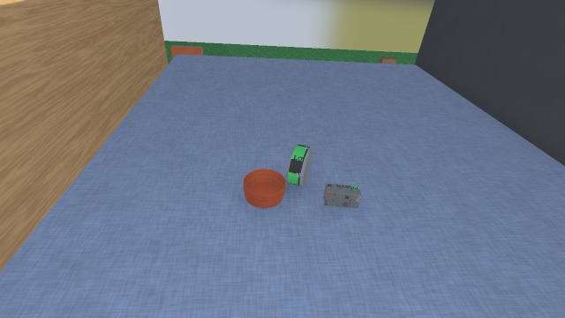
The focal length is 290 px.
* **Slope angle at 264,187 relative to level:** 0°
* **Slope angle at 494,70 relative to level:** 90°
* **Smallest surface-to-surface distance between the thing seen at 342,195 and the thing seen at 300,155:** 5 centimetres
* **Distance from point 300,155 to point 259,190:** 11 centimetres
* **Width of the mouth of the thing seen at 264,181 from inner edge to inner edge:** 8 centimetres
